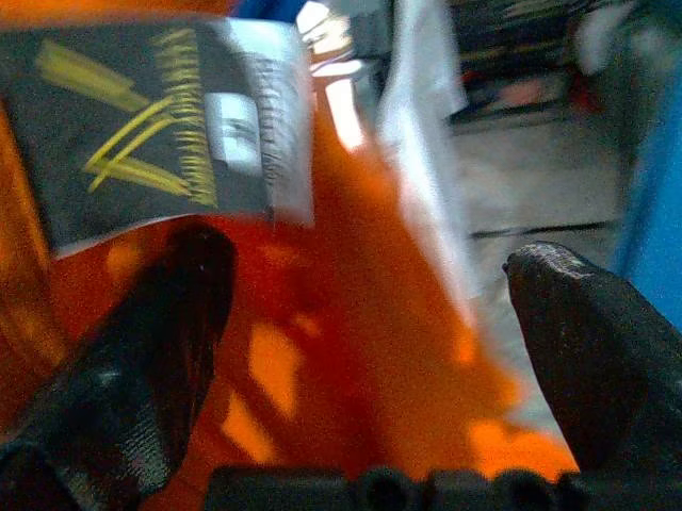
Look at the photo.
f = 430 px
<question>Along the viewing direction, how far away is the spot at pixel [580, 461] in millimeters? Return JSON.</question>
<answer>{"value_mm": 73}</answer>
<question>If I drew a straight line from the spot at pixel [580, 461] to the spot at pixel [635, 302], how long would it be in millimeters? Return JSON.</question>
<answer>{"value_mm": 29}</answer>
<question>Using depth, how far is the spot at pixel [556, 346] from the spot at pixel [427, 165] in millimeters? Return JSON.</question>
<answer>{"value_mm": 612}</answer>
<question>Could you estimate how far the spot at pixel [427, 165] is from the camera in millimeters? Return JSON.</question>
<answer>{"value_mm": 669}</answer>
<question>The spot at pixel [106, 317] to the spot at pixel [599, 310], how far in millimeters? Return JSON.</question>
<answer>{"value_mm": 77}</answer>
<question>Depth reading at the spot at pixel [599, 310] in millimeters? Return JSON.</question>
<answer>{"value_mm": 68}</answer>
<question>Estimate the camera's range to the spot at pixel [211, 364]. [millimeters] Return JSON.</question>
<answer>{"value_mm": 81}</answer>
